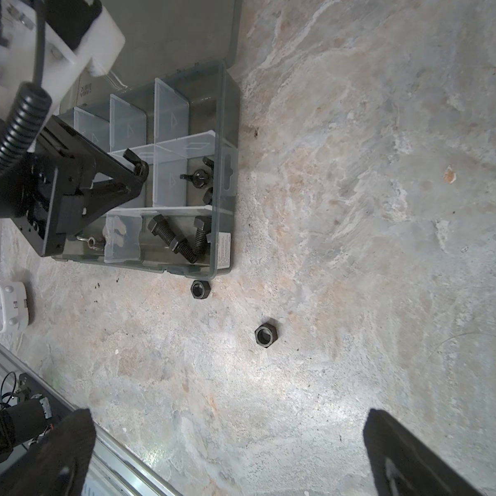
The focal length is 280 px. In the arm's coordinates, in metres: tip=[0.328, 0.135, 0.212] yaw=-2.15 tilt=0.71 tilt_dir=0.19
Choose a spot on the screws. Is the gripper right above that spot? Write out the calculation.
Screws: pixel (175, 238)
Going straight down, the gripper lands at: (332, 326)
Error right in the picture ≈ -0.173 m
Error up in the picture ≈ 0.087 m
Picture right, in the arm's axes = (cos(yaw), sin(yaw)) = (cos(-2.15), sin(-2.15)) = (-0.547, -0.837)
Picture up, in the arm's axes = (-sin(yaw), cos(yaw)) = (0.837, -0.547)
Move = error right × picture right + error up × picture up = -0.173 × (-0.547, -0.837) + 0.087 × (0.837, -0.547) = (0.167, 0.097) m
Goal = tip + move = (0.328, 0.135) + (0.167, 0.097) = (0.495, 0.232) m
Distance to move = √(0.167² + 0.097²) = 0.193 m
Lined up (within 0.02 m)? 0.193 ≥ 0.02, so no
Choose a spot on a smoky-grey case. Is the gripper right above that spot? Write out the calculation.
Smoky-grey case: pixel (227, 128)
Going straight down, the gripper lands at: (332, 326)
Error right in the picture ≈ -0.090 m
Error up in the picture ≈ 0.182 m
Picture right, in the arm's axes = (cos(yaw), sin(yaw)) = (cos(-2.15), sin(-2.15)) = (-0.547, -0.837)
Picture up, in the arm's axes = (-sin(yaw), cos(yaw)) = (0.837, -0.547)
Move = error right × picture right + error up × picture up = -0.090 × (-0.547, -0.837) + 0.182 × (0.837, -0.547) = (0.202, -0.024) m
Goal = tip + move = (0.328, 0.135) + (0.202, -0.024) = (0.530, 0.111) m
Distance to move = √(0.202² + (-0.024)²) = 0.203 m
Lined up (within 0.02 m)? 0.203 ≥ 0.02, so no
